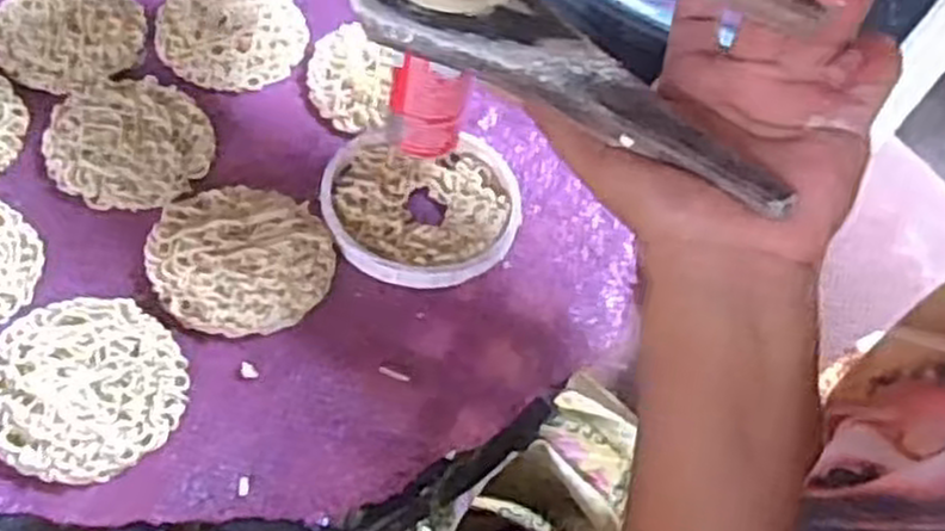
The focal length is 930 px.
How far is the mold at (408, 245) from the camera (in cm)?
41.5
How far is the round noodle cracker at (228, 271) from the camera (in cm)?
39.0
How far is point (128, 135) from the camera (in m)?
0.42
